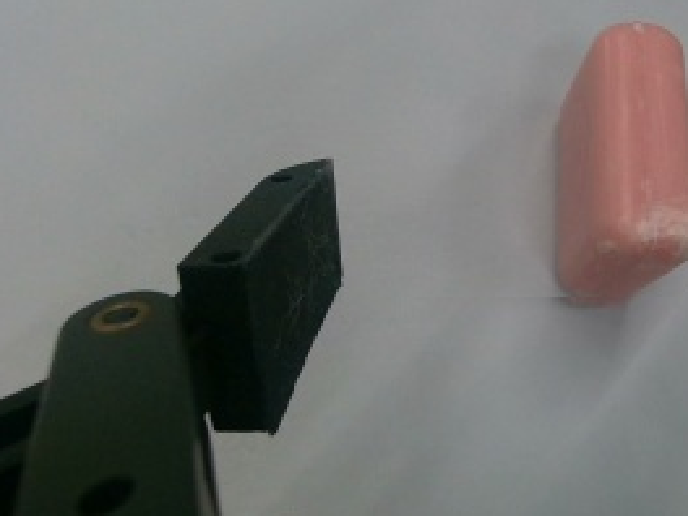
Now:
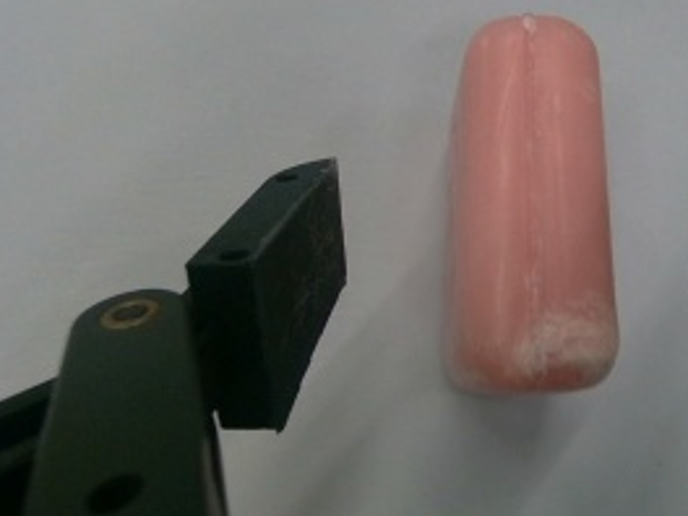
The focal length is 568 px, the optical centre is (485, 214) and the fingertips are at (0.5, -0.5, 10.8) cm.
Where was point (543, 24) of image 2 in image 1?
[649, 30]
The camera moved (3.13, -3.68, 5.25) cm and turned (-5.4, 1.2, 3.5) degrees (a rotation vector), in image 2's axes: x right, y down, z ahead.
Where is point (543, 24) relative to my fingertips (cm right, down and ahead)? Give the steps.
In image 1: (649, 30)
Lens distortion: small
Corrected for the turn = (649, 30) rotated by (5.4, -1.2, -3.5) degrees = (628, -40)
Parallax in x = 628 - 543 = 85 px
Pixels from centre = 628 - 485 = 143 px
Depth = (focal length * move right - pixels from centre * move ahead) / parallax = (568 * 3.13 - 143 * 5.25) / 85 = (1777.84 - 750.75) / 85 = 1027.09 / 85 = 12.1 cm
Right of the camera = (x - centre x) * depth / focal length = (543 - 485) * 12.1 / 568 = 1.2 cm
Down from the camera = (y - centre y) * depth / focal length = (24 - 214) * 12.1 / 568 = -4.0 cm
Offset = (right, down, depth) - fingertips = (1.2, -4.0, 12.1) - (0.5, -0.5, 10.8) = (0.7, -3.5, 1.3) cm
Would closing now pinch that exact spot? no
